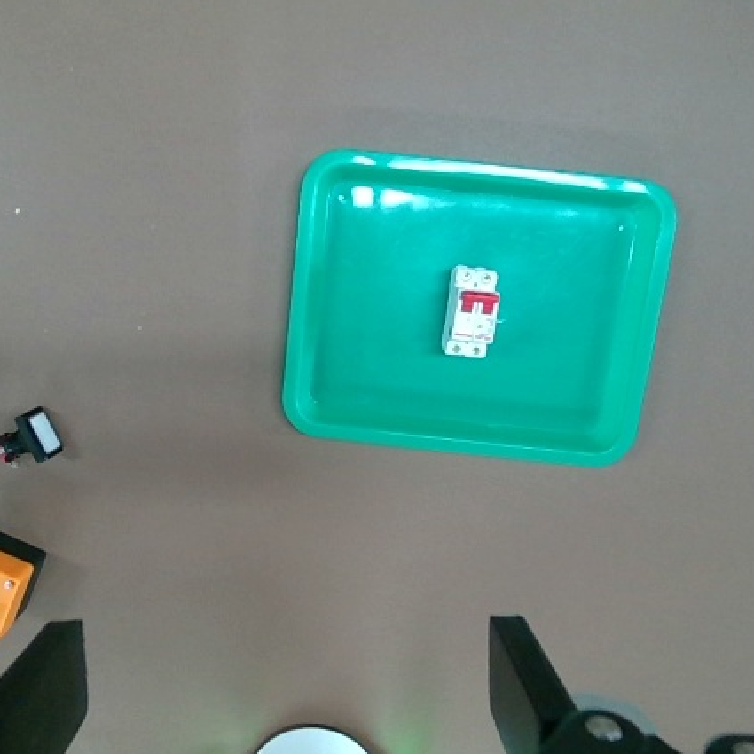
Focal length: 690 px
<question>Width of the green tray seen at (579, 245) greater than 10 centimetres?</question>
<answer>yes</answer>
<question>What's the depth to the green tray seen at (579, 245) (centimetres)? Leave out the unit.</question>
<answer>63.2</answer>
